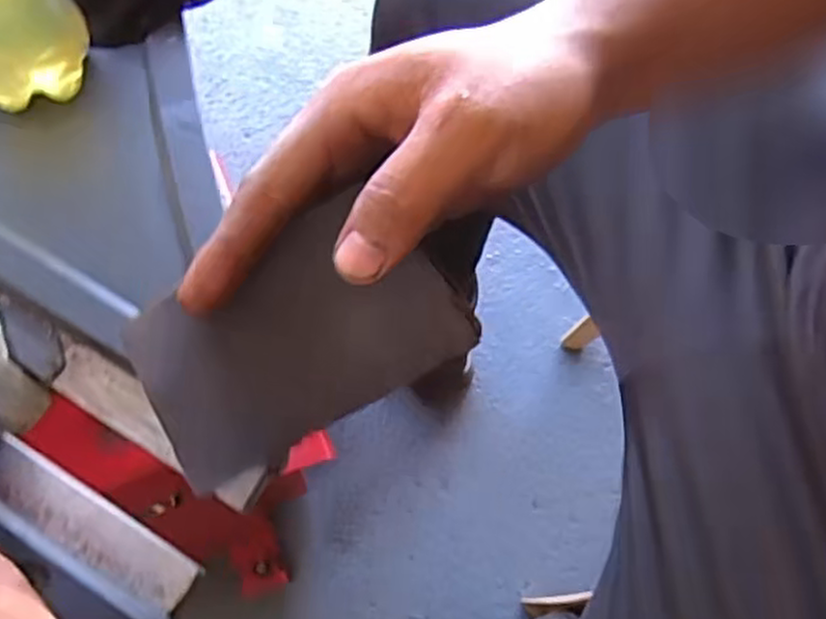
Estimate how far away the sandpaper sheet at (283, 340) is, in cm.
26.4
